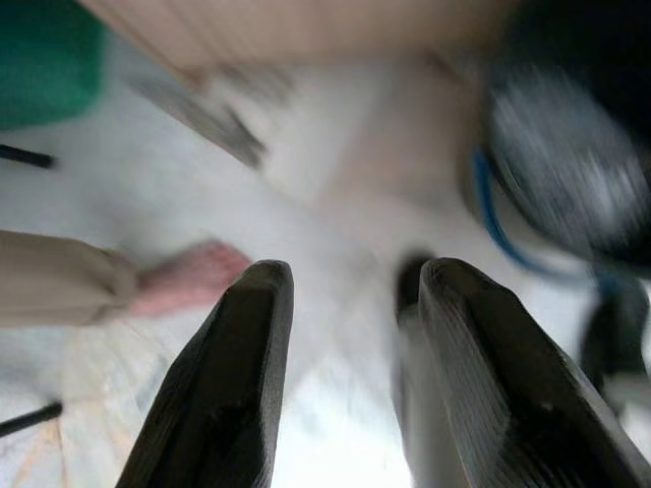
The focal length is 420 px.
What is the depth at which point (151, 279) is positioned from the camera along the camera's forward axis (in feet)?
1.962

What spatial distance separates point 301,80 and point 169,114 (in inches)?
9.13

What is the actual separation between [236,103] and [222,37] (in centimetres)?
17.0

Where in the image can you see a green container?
[46, 61]

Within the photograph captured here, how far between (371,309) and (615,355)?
1.072 ft

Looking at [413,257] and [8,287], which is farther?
[413,257]

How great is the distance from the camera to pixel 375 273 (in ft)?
1.959

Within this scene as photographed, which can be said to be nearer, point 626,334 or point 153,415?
point 153,415

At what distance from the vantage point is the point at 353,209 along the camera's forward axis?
604mm

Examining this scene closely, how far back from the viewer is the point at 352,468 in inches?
23.39

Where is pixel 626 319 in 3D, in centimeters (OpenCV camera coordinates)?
(39.4, 9.5, 54.0)

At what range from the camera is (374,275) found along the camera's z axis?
597 mm

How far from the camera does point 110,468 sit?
2.133ft

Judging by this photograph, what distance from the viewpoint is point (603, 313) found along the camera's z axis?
544 mm

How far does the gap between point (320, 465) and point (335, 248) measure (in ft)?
1.045

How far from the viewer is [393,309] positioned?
0.593 m

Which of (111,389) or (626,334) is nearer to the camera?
(626,334)

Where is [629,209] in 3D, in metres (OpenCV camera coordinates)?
(0.289, -0.037, 0.391)
